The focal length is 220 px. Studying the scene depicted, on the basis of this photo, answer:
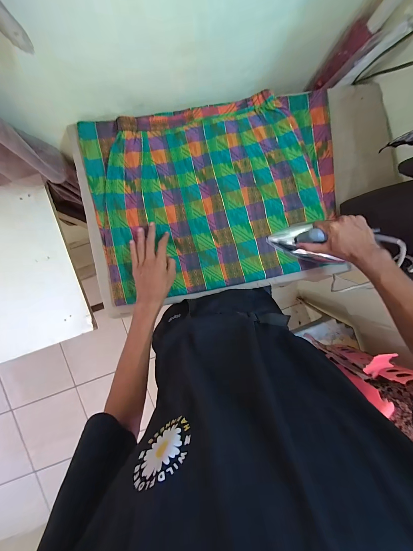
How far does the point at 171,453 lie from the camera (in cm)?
20.4

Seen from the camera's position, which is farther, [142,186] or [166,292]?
[142,186]

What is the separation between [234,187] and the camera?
54.1 cm

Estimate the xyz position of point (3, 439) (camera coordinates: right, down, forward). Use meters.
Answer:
(-1.275, 1.030, 1.381)

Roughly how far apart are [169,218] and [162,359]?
0.32 meters

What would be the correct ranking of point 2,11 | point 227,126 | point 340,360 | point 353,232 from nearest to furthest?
point 2,11 < point 353,232 < point 227,126 < point 340,360

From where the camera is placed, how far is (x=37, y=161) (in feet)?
1.69

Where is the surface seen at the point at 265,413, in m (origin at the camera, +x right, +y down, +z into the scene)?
(0.055, 0.130, 0.207)

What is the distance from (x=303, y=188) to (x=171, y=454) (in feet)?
1.90

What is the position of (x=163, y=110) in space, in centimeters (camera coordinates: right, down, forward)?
(-11.0, -42.4, 56.5)

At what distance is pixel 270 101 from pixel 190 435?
67.3 cm

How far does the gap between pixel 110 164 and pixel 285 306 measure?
1.24 metres

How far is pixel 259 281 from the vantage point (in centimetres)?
56.0

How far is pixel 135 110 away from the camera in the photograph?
0.55 m

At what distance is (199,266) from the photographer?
0.55m

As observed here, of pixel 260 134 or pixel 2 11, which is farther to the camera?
pixel 260 134

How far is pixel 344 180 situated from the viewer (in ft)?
1.84

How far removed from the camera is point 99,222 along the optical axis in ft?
1.76

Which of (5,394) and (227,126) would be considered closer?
(227,126)

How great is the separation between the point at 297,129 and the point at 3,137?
0.62 metres

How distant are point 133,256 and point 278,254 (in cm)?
35.4

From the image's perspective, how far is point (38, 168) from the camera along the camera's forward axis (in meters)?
0.53

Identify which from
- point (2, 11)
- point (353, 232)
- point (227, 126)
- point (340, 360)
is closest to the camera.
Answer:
point (2, 11)
